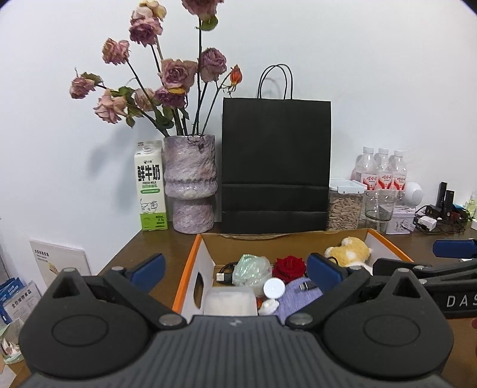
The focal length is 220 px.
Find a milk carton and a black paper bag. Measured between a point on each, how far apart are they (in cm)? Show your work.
Milk carton: pixel (149, 174), depth ~ 53.2 cm
Black paper bag: pixel (275, 143), depth ~ 48.9 cm
Gap across the image ~ 31.5 cm
Depth gap = 53.2 - 48.9 = 4.3 cm
Distance = sqrt(gap across the image**2 + depth gap**2) = sqrt(31.5**2 + 4.3**2) = 31.8 cm
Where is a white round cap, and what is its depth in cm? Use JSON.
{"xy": [274, 287], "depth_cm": 28.3}
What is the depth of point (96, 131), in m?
0.605
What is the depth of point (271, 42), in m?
0.514
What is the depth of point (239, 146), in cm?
49.4
